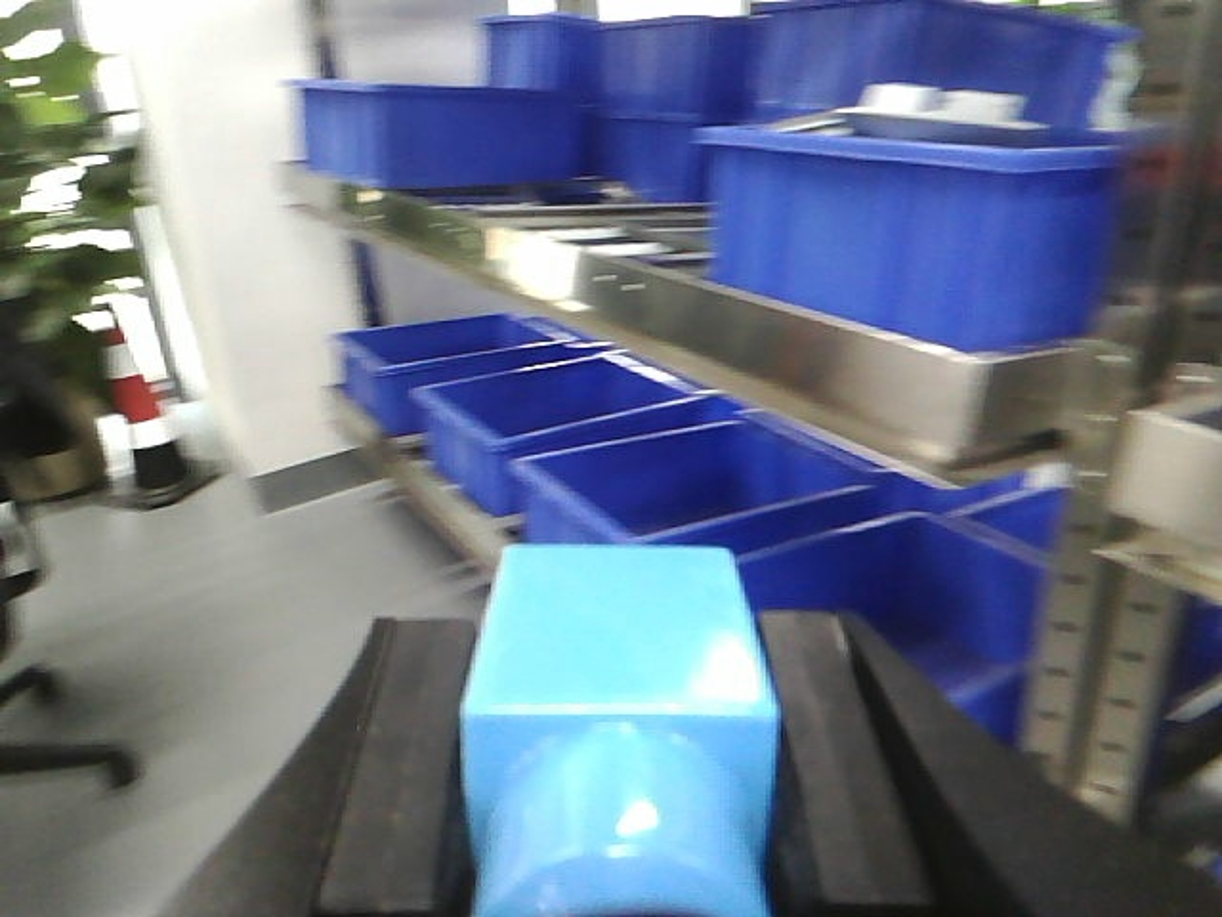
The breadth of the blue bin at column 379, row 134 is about 17.5 cm.
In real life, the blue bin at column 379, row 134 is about 55.6 cm long.
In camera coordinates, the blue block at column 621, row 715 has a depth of 9.1 cm.
